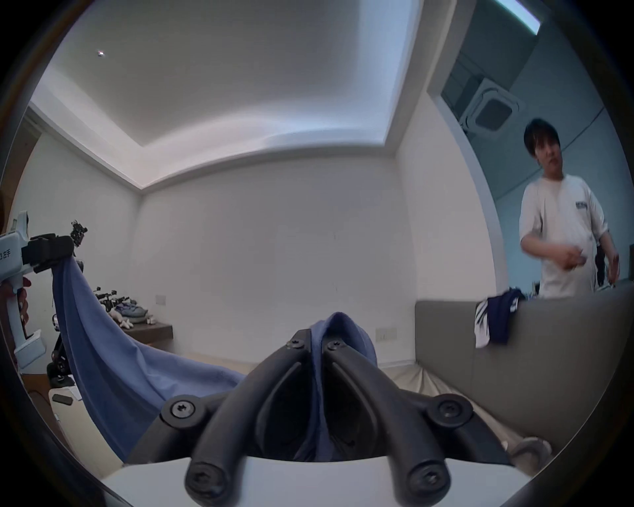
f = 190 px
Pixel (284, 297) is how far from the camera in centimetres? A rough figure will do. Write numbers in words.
One hundred forty-six centimetres
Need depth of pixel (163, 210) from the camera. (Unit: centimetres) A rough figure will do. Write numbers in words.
One hundred eighty-one centimetres
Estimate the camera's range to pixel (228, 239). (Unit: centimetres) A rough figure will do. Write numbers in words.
One hundred sixty-three centimetres
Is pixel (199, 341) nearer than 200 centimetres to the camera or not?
Yes
